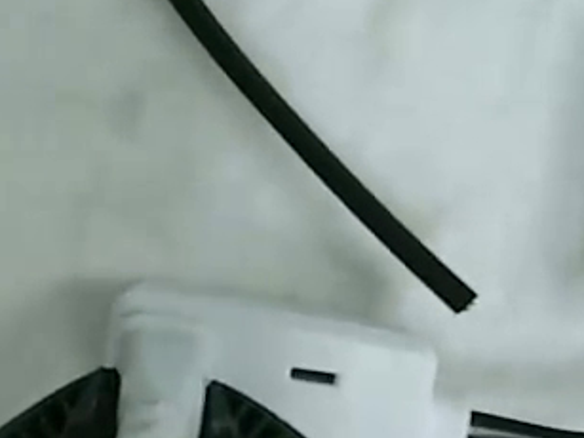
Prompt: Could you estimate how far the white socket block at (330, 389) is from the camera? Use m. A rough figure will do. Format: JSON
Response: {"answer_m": 0.14}

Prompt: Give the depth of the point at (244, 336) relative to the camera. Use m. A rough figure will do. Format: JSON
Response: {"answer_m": 0.13}

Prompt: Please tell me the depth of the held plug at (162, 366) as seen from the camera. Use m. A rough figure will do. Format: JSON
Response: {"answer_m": 0.12}

